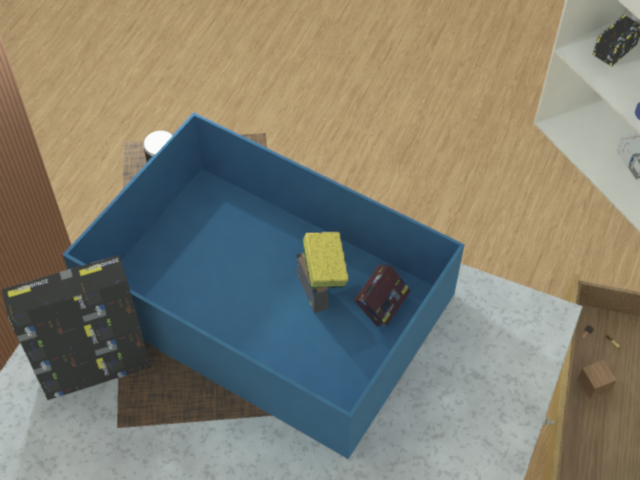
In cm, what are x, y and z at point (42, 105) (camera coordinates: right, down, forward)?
(-87.2, -42.2, 327.7)

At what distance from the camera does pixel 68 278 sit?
1684 millimetres

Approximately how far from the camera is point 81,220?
3023mm

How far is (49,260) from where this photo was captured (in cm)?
265.6

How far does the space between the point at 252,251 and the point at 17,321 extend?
54.7cm

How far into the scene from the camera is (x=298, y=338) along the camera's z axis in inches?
77.07

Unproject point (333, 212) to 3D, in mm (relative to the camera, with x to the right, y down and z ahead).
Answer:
(26, -54, 2031)

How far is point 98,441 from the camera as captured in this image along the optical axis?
1.844 m

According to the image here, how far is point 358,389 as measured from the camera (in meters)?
1.897

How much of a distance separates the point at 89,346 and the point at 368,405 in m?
0.489

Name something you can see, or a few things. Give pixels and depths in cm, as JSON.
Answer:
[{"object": "box", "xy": [78, 327], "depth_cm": 173.6}]

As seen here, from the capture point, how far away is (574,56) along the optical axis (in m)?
2.956

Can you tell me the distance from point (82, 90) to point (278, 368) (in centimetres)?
170.5

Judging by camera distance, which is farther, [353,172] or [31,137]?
[353,172]

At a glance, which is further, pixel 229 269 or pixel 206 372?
pixel 229 269

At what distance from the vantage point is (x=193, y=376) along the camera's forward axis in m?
1.915

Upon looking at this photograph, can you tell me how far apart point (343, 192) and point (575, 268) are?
1194 mm

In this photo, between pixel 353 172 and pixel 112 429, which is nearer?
pixel 112 429
